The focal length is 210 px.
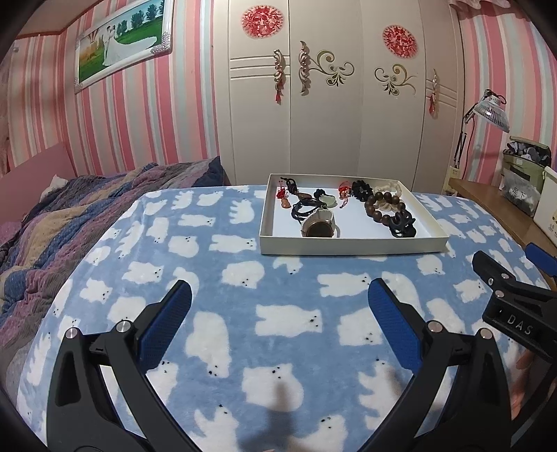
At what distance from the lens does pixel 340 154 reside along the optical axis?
1.138 metres

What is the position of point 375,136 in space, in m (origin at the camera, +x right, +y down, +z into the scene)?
(0.551, -0.486, 1.068)

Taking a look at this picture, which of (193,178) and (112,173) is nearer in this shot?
(193,178)

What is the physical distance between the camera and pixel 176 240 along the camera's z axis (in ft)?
1.117

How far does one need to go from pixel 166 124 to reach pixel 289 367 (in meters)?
1.984

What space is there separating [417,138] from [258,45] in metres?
1.044

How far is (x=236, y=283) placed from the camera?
27.1 centimetres

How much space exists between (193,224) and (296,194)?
0.228 metres

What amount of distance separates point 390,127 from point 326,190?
2.884 feet

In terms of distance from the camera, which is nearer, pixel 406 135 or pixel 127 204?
pixel 127 204

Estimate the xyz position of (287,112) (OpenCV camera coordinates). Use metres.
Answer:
(0.048, -0.574, 1.018)

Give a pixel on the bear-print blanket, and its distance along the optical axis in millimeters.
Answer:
[216,306], 239 millimeters

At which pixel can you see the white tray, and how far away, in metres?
(352, 248), 0.304 metres

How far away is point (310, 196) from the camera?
17.56 inches

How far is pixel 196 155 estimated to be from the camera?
1.737m

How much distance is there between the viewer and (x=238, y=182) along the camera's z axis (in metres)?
1.239

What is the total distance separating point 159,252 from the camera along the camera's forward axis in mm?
313

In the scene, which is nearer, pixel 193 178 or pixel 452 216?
pixel 452 216

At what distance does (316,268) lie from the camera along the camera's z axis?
29.5cm
